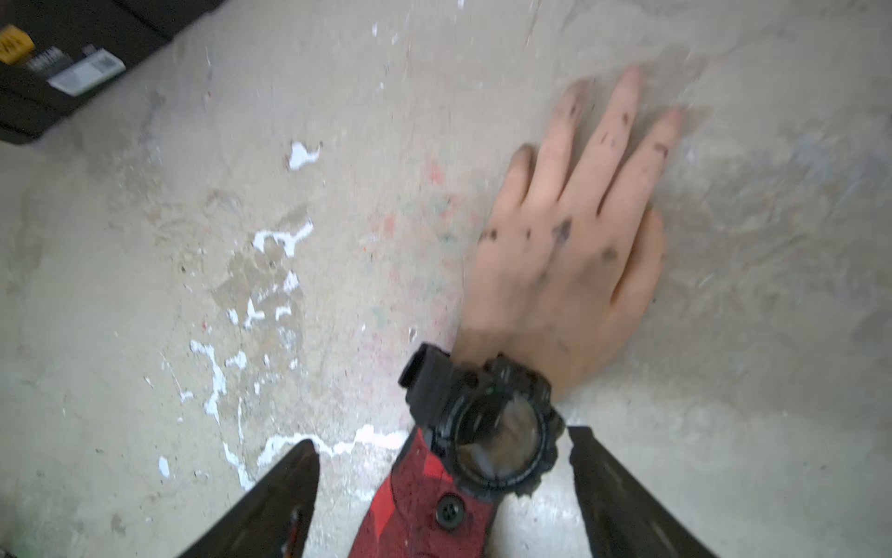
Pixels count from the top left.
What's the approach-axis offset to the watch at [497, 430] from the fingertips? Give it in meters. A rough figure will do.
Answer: Approximately 0.03 meters.
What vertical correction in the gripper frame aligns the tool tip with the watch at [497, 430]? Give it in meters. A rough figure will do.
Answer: Down: 0.02 meters.
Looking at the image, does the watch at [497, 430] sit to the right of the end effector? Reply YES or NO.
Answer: YES.
